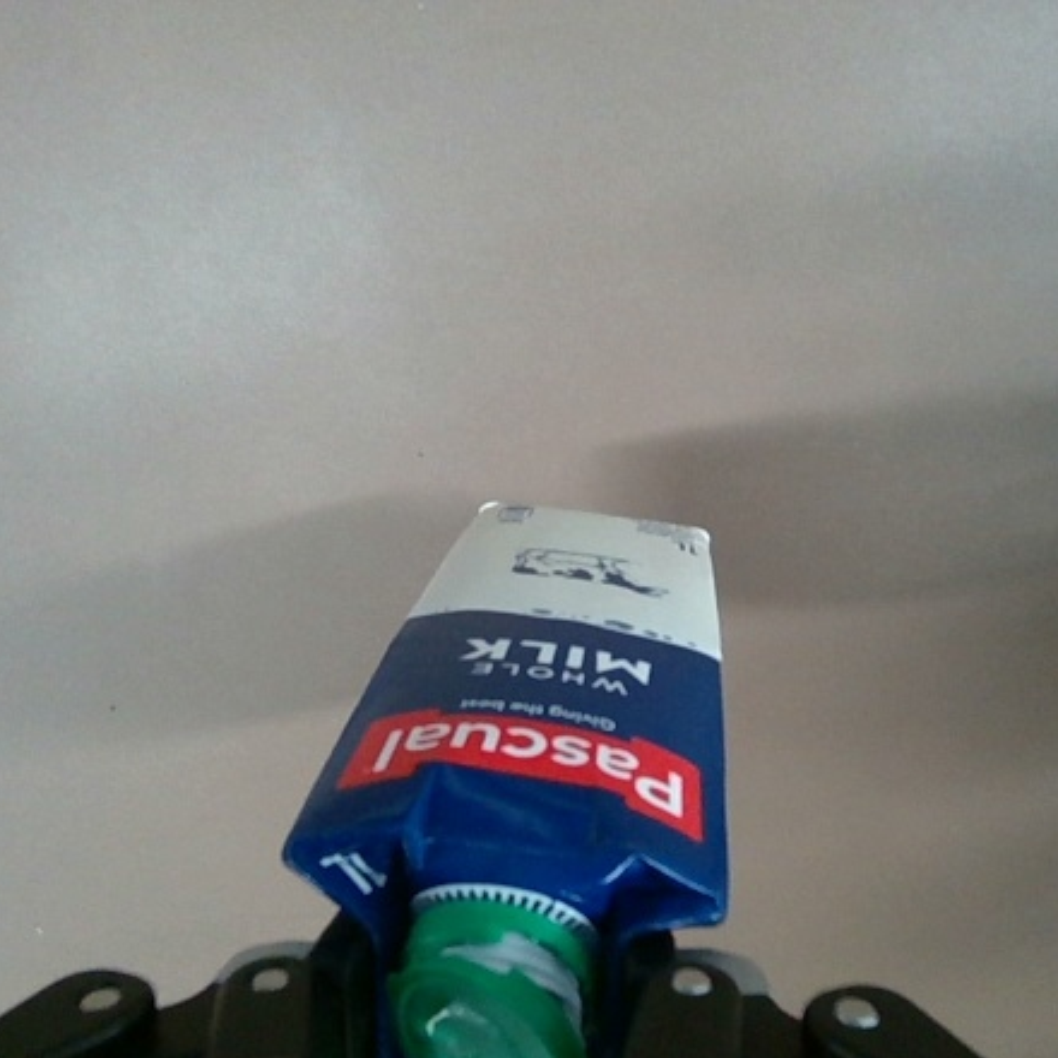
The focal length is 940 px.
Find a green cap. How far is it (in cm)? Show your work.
Pixel: (491, 1044)
Edge pixels: (399, 1030), (576, 1025)
Apparent span = √((576 − 399)² + (1030 − 1025)²) = 177 px
Real span ≈ 2.4 cm
Depth = focal length × real span / apparent span = 940 × 2.4 / 177 = 12.7 cm
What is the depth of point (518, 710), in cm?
14.8
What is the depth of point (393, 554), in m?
0.427
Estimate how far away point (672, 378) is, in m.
0.396
